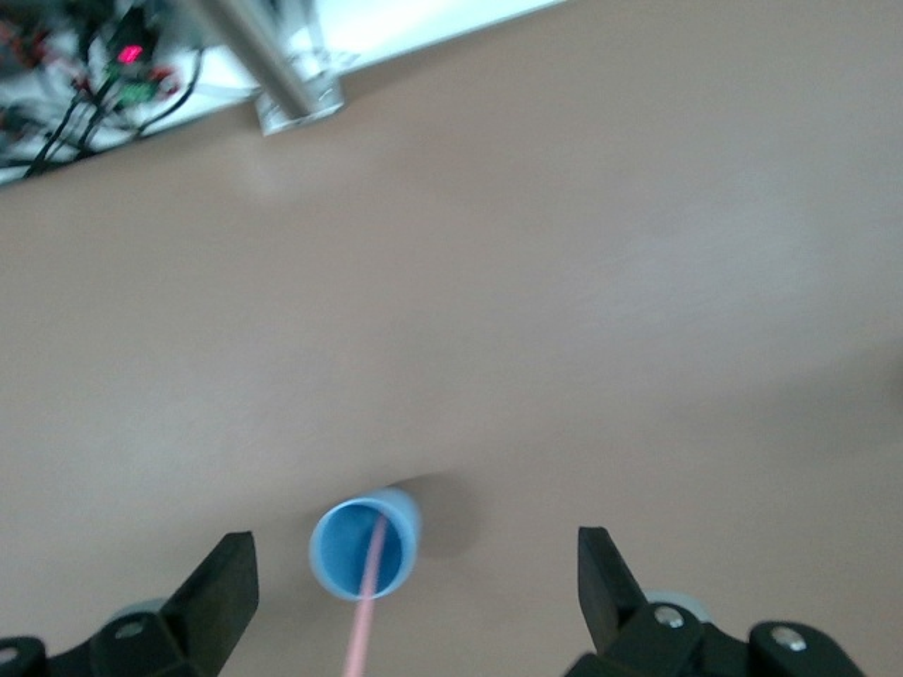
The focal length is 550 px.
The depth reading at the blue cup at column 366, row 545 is 20.1 in.
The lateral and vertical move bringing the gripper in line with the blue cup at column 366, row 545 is 2.7 in to the left and 6.7 in down.
